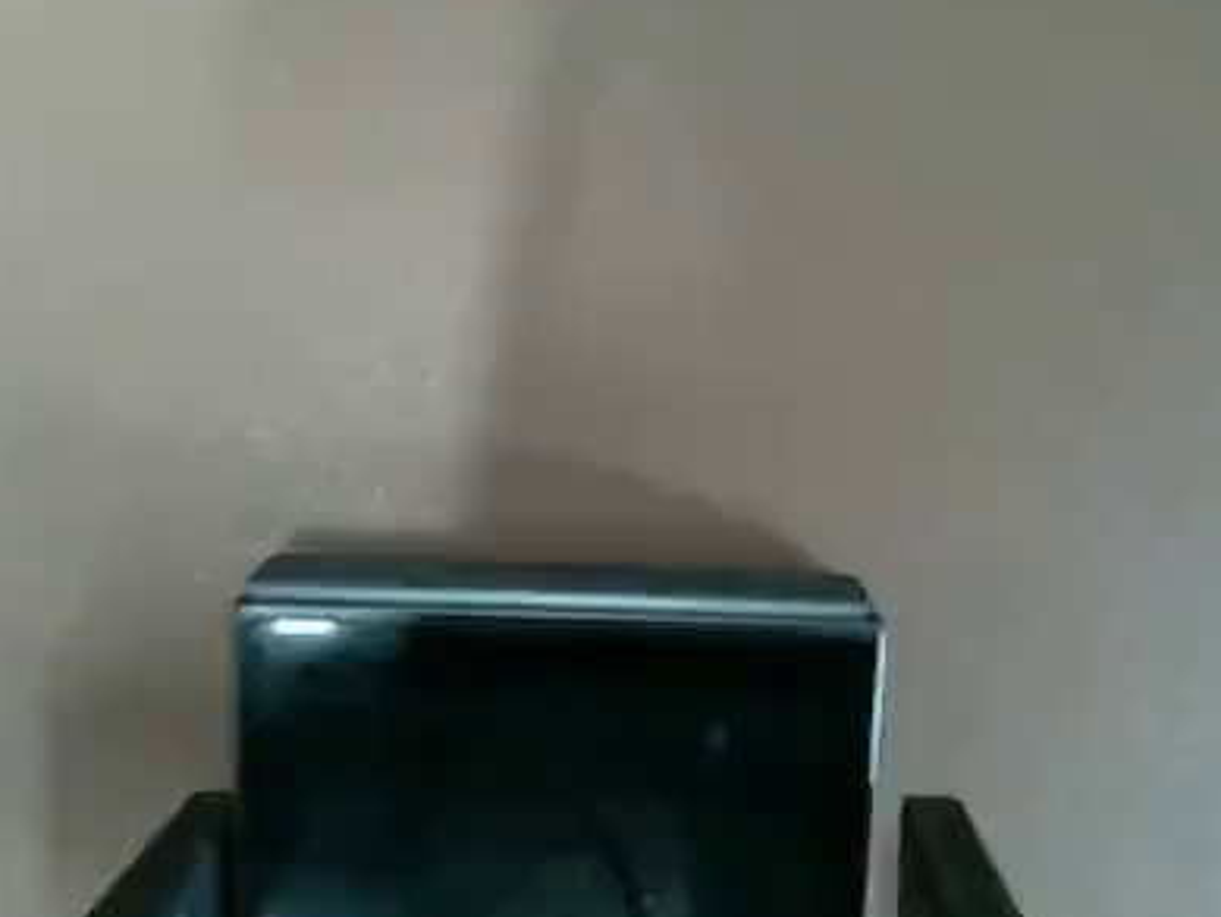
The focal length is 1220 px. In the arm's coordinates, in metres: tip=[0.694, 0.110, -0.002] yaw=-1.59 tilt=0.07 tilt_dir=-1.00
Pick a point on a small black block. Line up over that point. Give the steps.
Small black block: at (550, 871)
Where the gripper would land: (587, 823)
Error right in the picture ≈ -0.004 m
Error up in the picture ≈ 0.003 m
Picture right, in the arm's axes = (cos(yaw), sin(yaw)) = (cos(-1.59), sin(-1.59)) = (-0.019, -1.000)
Picture up, in the arm's axes = (-sin(yaw), cos(yaw)) = (1.000, -0.019)
Move = error right × picture right + error up × picture up = -0.004 × (-0.019, -1.000) + 0.003 × (1.000, -0.019) = (0.003, 0.004) m
New position = tip + move = (0.694, 0.110) + (0.003, 0.004) = (0.697, 0.114) m
Distance to move = √(0.003² + 0.004²) = 0.005 m
Already lined up (within 0.02 m)? 0.005 < 0.02, so yes
